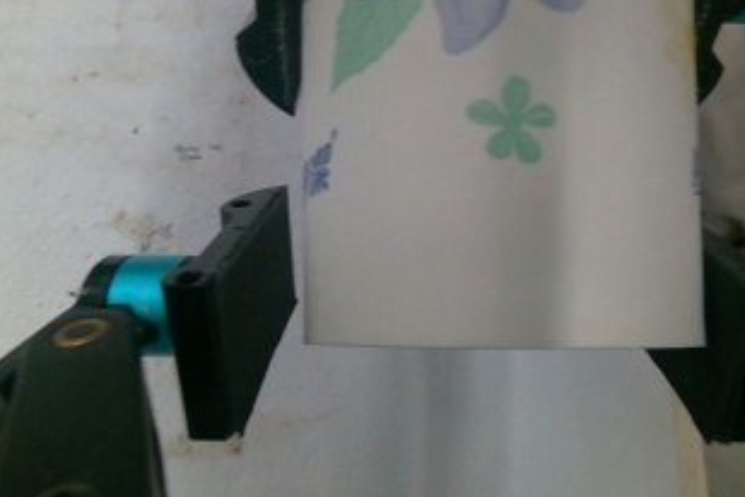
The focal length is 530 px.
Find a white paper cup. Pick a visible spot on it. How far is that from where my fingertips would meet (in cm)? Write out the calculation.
Where the fingertips would meet: at (452, 251), depth ≈ 11.4 cm
White paper cup: at (497, 102), depth ≈ 5.3 cm
Ahead = object depth - fingertip depth = 5.3 - 11.4 = -6.1 cm
Right of the fingertips ≈ 0.0 cm
Down from the fingertips ≈ -1.9 cm
Straight-line distance = sqrt(ahead^2 + right^2 + down^2) = sqrt((-6.1)^2 + 0.0^2 + (-1.9)^2) = 6.4 cm
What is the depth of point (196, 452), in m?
0.162
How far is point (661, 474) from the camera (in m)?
0.165
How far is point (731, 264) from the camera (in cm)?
6.7
